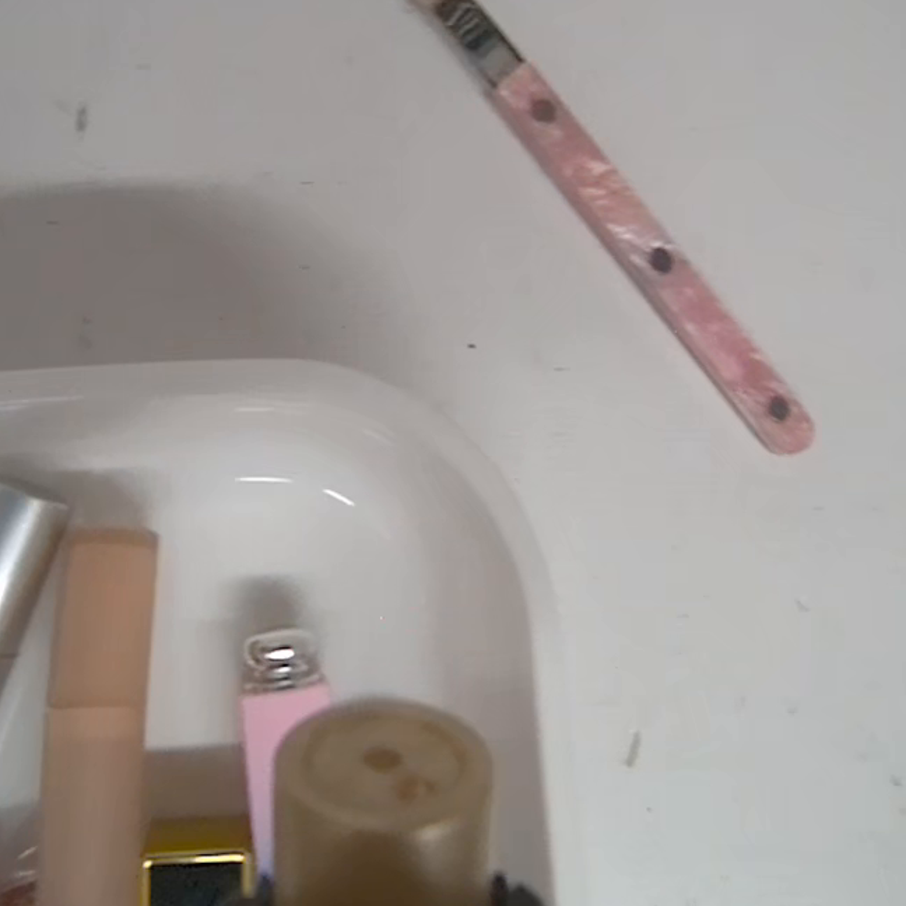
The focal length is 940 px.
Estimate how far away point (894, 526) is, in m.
0.246
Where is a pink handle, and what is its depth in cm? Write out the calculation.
Pixel: (531, 111)
Edges: (506, 77), (803, 448)
Size in pixels = sqrt((803 - 506)**2 + (448 - 77)**2) = 475 px
Real size ~ 11.5 cm
Depth = focal length * real size / size in pixels = 940 * 11.5 / 475 = 22.8 cm
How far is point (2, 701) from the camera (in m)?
0.215
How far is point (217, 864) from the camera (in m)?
0.198
